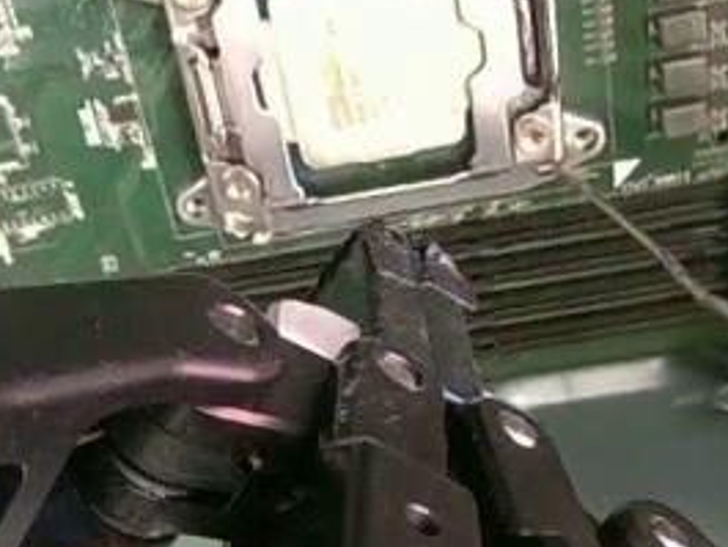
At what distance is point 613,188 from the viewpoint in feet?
0.875

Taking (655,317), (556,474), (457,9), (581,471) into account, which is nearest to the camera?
(556,474)

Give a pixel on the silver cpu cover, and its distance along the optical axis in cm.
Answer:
(517, 9), 24.2 cm

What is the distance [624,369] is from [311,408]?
0.185 metres

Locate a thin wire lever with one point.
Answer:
(663,246)

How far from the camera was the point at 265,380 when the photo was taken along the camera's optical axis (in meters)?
0.110

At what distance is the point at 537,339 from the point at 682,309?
0.037 m

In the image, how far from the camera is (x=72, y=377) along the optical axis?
91 millimetres

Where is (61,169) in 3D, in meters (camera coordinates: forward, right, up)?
(0.261, -0.072, 0.025)

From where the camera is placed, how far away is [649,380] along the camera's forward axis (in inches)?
11.27

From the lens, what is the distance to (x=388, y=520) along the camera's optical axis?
88mm

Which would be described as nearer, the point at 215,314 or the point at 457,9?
the point at 215,314

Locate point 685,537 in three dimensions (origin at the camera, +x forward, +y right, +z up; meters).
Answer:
(0.117, 0.034, -0.028)

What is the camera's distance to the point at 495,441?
0.121 m

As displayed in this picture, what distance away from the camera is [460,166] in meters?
0.259

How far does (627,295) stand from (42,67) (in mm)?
152

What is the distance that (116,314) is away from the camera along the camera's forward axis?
0.335ft
